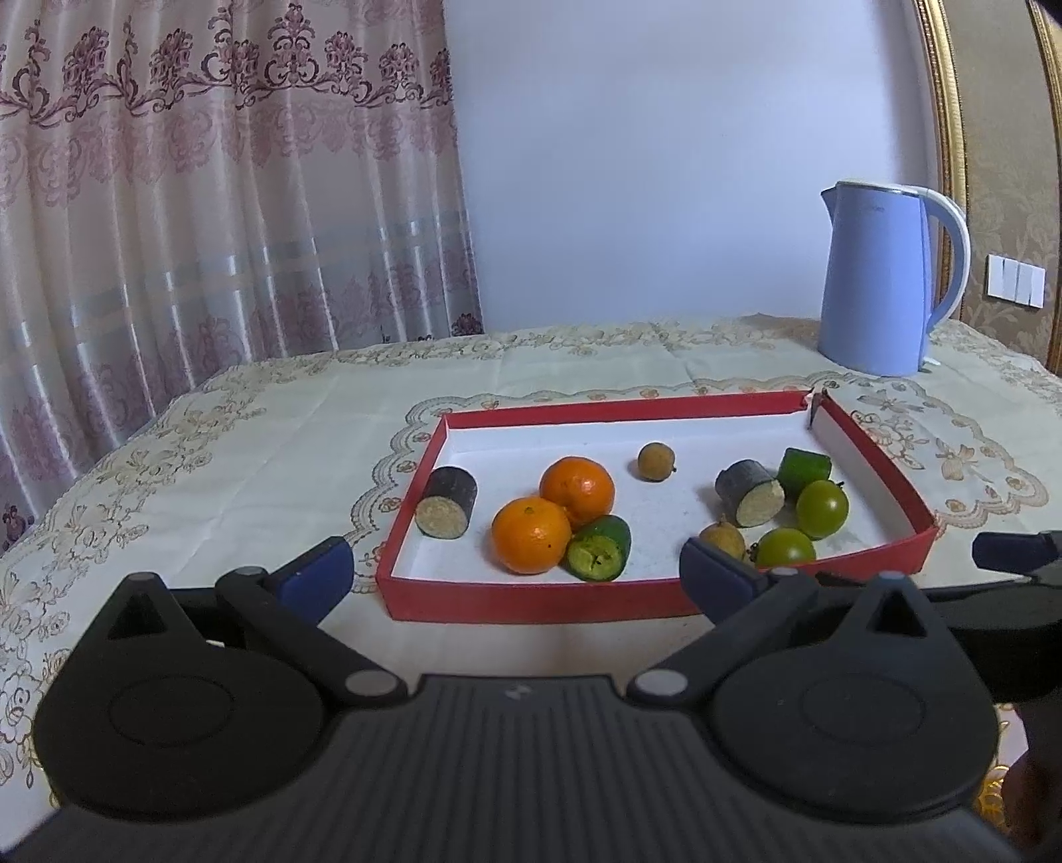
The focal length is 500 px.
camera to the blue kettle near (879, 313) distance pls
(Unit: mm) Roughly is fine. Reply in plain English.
The distance between the camera and the blue kettle near (879, 313) comes out to 453 millimeters.
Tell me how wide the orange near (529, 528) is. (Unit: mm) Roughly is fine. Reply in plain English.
From the image, the width of the orange near (529, 528) is estimated at 42 millimeters.
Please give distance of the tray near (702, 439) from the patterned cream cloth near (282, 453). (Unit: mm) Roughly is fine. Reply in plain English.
The Euclidean distance from the tray near (702, 439) to the patterned cream cloth near (282, 453) measures 371 millimeters.
